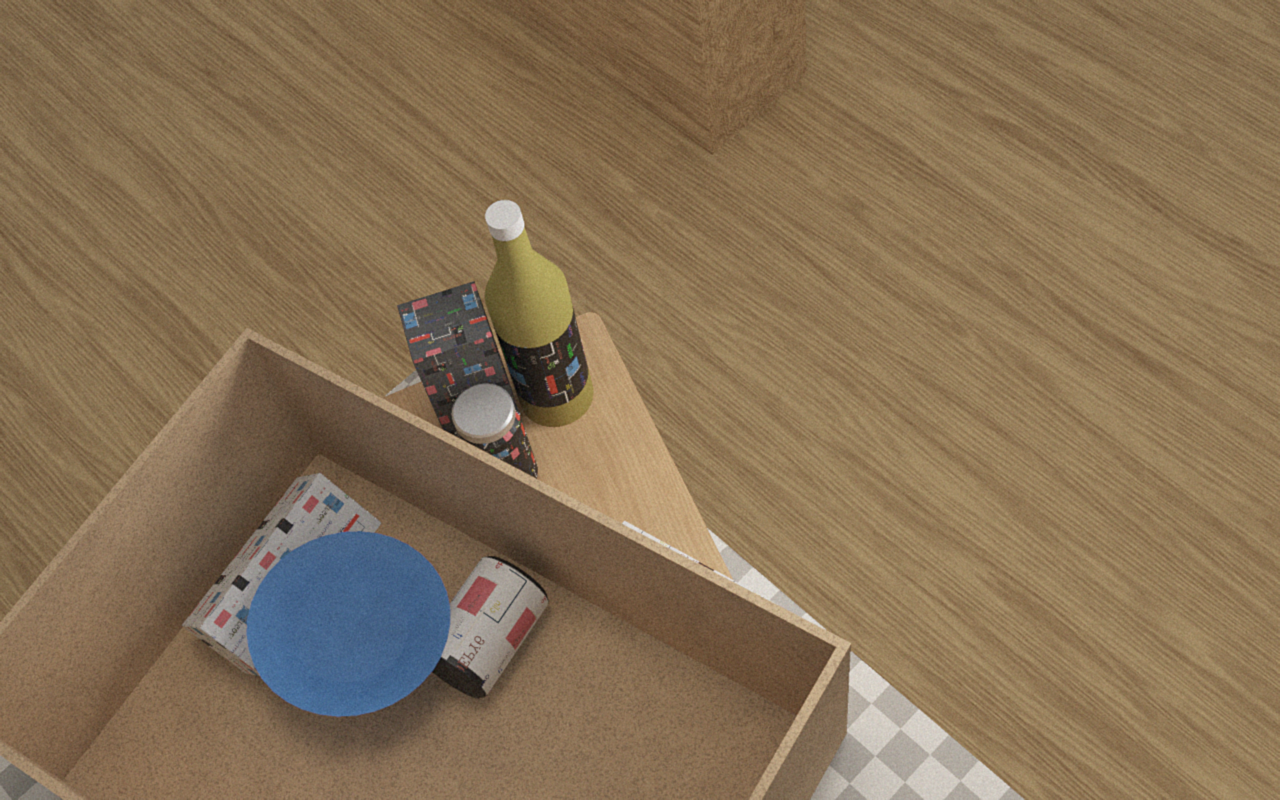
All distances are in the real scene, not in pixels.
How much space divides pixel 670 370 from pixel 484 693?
1.114 metres

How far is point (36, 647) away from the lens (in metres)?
1.261

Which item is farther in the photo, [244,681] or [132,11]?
[132,11]

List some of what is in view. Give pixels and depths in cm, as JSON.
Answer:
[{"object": "bottle", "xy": [535, 325], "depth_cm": 135.4}, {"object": "jar", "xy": [494, 426], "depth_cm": 136.6}]

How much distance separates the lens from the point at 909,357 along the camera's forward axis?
2360mm

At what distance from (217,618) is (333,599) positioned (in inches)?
3.99

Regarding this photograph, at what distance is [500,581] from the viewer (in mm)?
1350

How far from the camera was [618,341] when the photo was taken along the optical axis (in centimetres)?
243.0

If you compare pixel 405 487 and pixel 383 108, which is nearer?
pixel 405 487

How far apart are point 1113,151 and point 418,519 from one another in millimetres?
1543

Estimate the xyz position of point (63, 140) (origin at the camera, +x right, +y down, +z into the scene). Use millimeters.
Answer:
(-1057, -476, 2774)

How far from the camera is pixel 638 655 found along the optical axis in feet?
4.527

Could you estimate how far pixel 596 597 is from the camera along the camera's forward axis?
4.547ft

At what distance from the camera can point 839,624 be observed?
215.2 cm

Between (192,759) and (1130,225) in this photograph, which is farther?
(1130,225)

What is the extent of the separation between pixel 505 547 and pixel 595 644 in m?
0.125

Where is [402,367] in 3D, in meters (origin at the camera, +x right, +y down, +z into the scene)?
(-0.384, -0.053, 2.447)

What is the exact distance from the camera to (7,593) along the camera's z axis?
2314 mm
